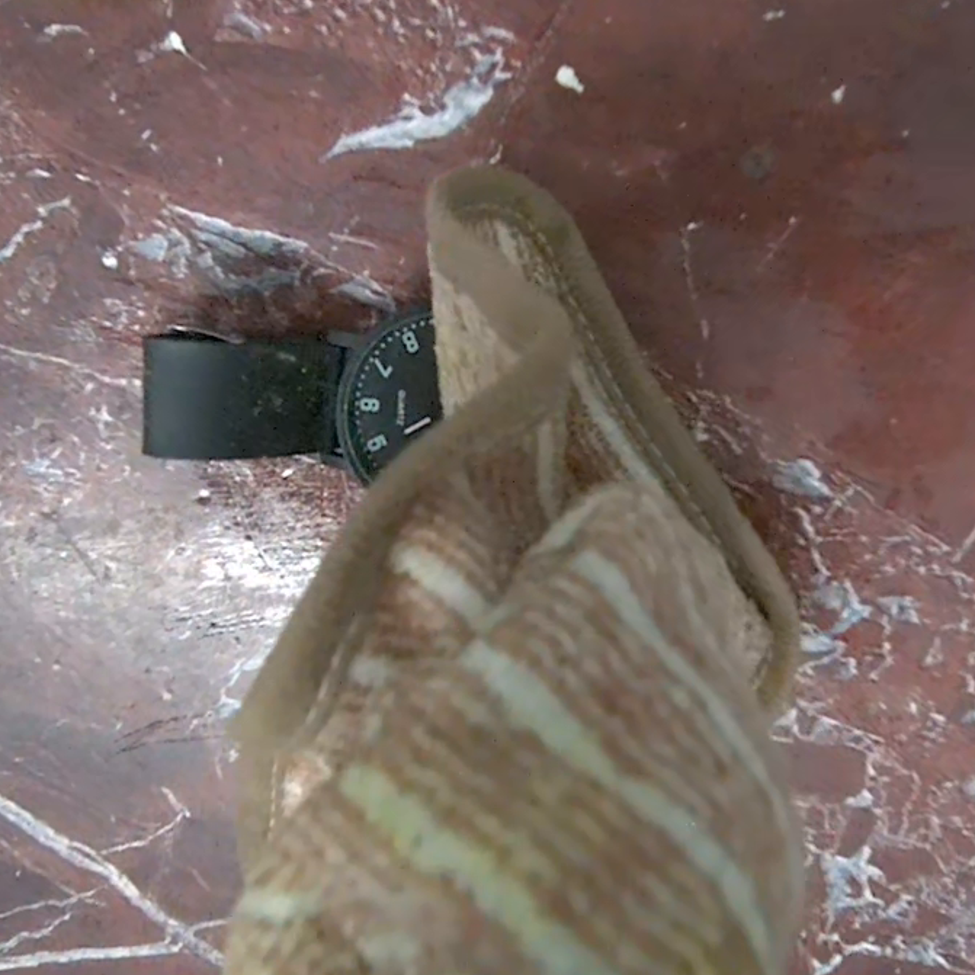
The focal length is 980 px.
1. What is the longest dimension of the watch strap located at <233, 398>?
0.03 m
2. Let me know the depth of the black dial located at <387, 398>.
0.19 m
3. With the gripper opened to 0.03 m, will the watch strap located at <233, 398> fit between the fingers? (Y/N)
Y
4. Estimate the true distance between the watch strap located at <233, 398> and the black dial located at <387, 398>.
0.03 m
